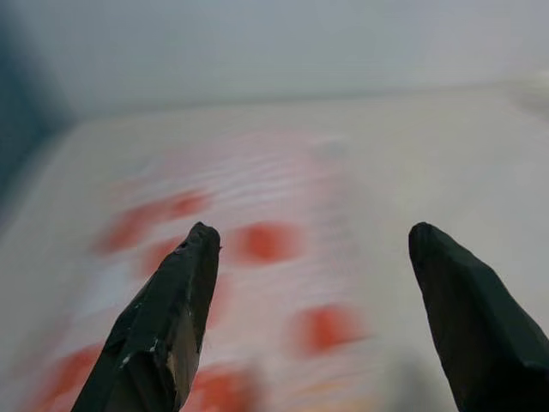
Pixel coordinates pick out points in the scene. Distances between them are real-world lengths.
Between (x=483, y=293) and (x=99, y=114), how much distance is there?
3.151 ft

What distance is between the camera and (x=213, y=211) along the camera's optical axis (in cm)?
37.3

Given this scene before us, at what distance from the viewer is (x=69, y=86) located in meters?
0.832

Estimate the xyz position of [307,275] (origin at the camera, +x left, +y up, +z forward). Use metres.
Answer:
(-0.028, -0.069, 0.337)

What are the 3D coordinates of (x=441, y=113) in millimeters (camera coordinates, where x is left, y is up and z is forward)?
(-392, 217, 838)

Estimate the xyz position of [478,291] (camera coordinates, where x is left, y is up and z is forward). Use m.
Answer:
(-0.042, -0.018, 0.074)

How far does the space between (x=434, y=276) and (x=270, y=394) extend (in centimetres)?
19.4

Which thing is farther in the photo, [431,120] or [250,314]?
[431,120]

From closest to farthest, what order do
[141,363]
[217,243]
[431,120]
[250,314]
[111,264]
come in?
[141,363]
[217,243]
[250,314]
[111,264]
[431,120]

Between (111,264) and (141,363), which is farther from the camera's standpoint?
(111,264)

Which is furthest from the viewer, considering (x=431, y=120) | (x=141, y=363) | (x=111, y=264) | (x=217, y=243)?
(x=431, y=120)

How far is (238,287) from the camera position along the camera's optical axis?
0.962ft

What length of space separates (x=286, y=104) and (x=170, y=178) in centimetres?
51.6

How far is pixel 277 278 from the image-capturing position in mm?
314

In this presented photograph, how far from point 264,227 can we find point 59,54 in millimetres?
750

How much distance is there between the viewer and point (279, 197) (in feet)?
1.293

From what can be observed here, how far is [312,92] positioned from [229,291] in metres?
0.715

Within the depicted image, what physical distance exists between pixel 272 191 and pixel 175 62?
0.578 metres

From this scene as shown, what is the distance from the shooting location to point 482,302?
0.071 metres

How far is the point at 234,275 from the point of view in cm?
30.2

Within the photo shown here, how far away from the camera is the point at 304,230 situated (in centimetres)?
36.6

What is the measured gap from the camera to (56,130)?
0.831m

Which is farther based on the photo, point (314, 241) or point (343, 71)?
point (343, 71)
